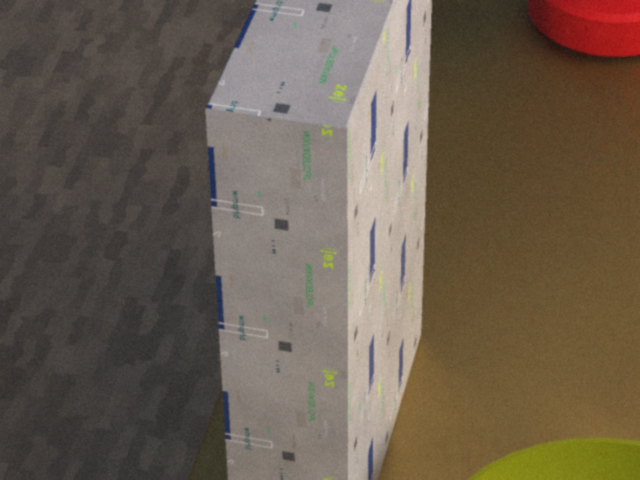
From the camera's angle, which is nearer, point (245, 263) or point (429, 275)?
point (245, 263)

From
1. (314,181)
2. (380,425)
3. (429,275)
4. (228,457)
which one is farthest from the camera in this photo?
(429,275)

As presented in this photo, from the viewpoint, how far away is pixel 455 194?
48.77 inches

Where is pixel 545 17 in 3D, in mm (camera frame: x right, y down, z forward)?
(150, -148, 1346)

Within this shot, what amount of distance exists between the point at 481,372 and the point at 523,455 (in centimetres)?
13.7

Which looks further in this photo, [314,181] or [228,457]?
[228,457]

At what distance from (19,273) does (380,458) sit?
156.3 centimetres

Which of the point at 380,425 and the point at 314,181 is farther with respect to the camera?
the point at 380,425

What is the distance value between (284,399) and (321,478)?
0.175ft

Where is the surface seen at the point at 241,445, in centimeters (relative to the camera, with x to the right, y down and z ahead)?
(-3.8, 9.8, 97.0)

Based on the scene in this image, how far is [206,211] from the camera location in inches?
104.51

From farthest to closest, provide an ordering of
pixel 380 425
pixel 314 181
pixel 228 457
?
pixel 380 425
pixel 228 457
pixel 314 181

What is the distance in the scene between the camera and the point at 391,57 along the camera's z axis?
2.965 feet

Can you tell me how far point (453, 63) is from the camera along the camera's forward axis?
1.34 m

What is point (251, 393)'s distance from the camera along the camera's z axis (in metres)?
0.94

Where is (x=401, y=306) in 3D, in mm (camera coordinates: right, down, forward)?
(42, 35, 1054)

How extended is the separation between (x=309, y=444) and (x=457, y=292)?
24.1 cm

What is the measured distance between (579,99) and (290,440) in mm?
435

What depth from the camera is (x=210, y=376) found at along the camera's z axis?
242.8 centimetres

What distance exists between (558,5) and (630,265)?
0.22 m

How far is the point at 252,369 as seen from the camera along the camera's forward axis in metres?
0.93

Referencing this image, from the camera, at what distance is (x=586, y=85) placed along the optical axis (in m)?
1.32

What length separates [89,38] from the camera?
294.5 centimetres
